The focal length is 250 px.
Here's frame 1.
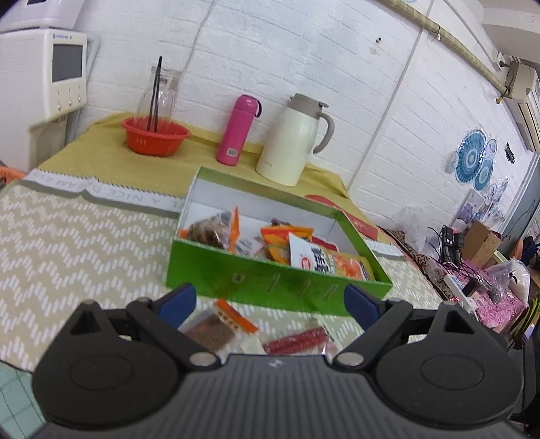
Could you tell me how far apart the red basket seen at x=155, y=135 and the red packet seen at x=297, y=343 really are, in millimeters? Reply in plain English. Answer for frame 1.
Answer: The red basket seen at x=155, y=135 and the red packet seen at x=297, y=343 are 488 millimetres apart.
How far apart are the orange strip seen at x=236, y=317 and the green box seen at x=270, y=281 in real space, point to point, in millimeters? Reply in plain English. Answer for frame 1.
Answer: As the crow flies, the orange strip seen at x=236, y=317 to the green box seen at x=270, y=281 is 54 millimetres.
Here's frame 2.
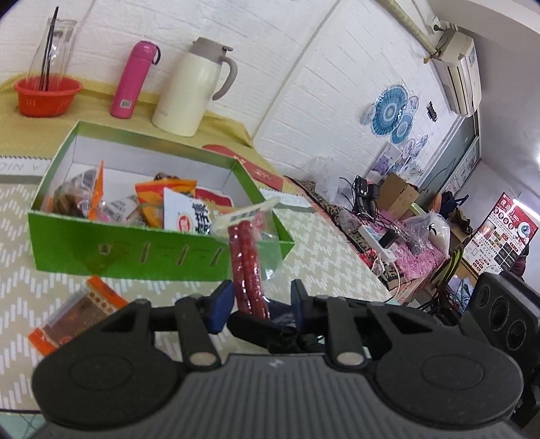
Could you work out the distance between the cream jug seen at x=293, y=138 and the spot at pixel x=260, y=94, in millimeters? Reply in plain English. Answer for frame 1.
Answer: Measured in 3D, the distance from the cream jug seen at x=293, y=138 to the spot at pixel x=260, y=94 is 176 millimetres.
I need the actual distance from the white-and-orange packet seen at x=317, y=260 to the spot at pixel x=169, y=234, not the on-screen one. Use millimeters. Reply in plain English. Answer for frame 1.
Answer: The direct distance between the white-and-orange packet seen at x=317, y=260 and the spot at pixel x=169, y=234 works out to 201 millimetres.
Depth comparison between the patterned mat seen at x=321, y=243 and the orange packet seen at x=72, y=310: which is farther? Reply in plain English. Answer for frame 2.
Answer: Of the two, the patterned mat seen at x=321, y=243 and the orange packet seen at x=72, y=310, the farther is the patterned mat.
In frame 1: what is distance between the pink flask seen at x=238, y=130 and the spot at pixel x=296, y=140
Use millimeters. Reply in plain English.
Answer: Measured in 3D, the distance from the pink flask seen at x=238, y=130 to the spot at pixel x=296, y=140 is 156 millimetres.
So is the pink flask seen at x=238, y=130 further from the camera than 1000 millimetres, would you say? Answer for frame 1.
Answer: no
